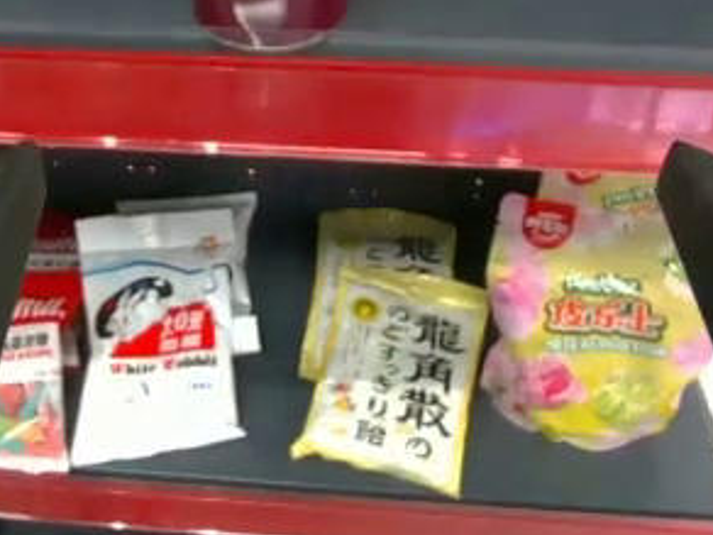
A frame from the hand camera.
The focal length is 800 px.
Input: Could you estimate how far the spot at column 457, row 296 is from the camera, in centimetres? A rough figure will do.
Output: about 72 cm
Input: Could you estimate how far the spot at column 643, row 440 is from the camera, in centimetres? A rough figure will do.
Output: about 68 cm
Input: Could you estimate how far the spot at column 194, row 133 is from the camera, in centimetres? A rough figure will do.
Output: about 32 cm
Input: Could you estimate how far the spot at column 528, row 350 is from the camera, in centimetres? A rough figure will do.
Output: about 62 cm
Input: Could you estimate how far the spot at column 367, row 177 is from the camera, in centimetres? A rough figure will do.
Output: about 78 cm
